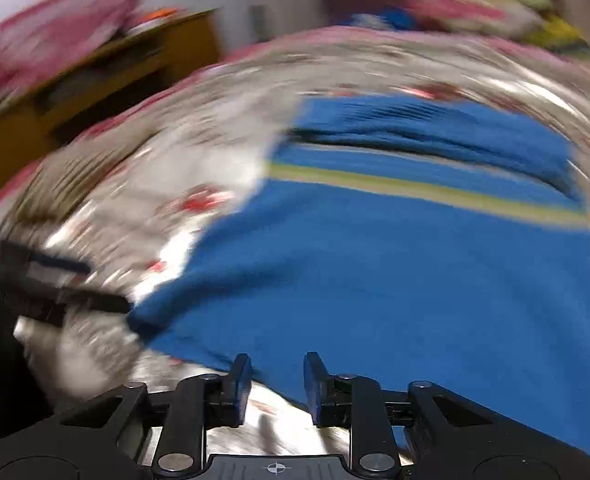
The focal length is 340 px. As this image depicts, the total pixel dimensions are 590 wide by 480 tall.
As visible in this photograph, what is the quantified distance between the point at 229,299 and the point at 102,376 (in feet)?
0.387

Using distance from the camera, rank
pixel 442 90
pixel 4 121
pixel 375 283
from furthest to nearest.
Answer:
pixel 4 121, pixel 442 90, pixel 375 283

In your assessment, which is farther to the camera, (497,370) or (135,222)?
(135,222)

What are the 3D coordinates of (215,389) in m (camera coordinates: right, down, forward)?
(-0.022, 0.042, 0.089)

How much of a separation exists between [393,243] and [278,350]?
0.117m

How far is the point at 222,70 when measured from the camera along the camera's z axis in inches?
36.96

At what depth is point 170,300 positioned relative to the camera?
0.238m

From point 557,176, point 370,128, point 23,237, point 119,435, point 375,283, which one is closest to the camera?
point 119,435

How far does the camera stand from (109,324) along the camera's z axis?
25.4 cm

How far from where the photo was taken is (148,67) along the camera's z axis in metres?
1.259

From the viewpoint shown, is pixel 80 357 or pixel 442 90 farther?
pixel 442 90

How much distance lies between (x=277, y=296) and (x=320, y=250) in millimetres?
50

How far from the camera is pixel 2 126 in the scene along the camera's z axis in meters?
0.845

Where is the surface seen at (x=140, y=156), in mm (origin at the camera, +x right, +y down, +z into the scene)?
(-248, -141, 510)

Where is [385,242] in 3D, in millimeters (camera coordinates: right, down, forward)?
(68, 1, 254)

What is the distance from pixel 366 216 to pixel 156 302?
0.584 feet

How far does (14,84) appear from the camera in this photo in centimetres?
100.6

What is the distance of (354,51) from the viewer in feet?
2.606

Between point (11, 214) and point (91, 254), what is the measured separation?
26.9 cm

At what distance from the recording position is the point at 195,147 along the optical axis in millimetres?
452

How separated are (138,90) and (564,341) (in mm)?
1552

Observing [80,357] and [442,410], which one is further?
[80,357]

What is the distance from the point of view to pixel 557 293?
0.609 feet
